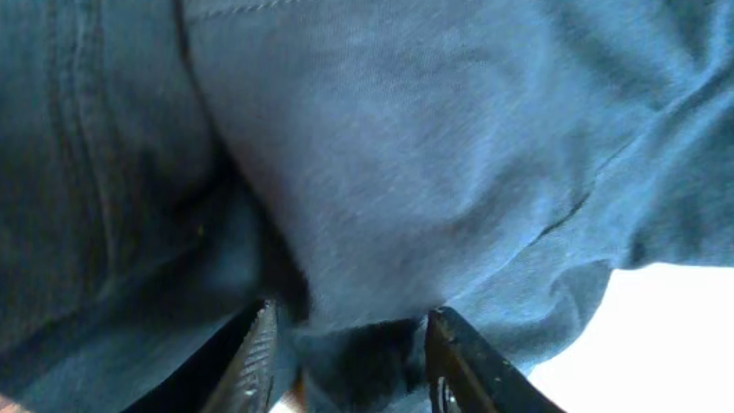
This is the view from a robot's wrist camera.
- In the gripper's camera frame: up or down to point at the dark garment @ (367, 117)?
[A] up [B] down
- A
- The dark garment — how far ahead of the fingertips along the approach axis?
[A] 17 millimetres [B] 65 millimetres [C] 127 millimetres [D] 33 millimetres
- A
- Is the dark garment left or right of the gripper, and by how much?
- 4 millimetres right
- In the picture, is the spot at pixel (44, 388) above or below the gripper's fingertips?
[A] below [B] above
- A
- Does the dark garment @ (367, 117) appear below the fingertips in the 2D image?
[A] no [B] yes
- A
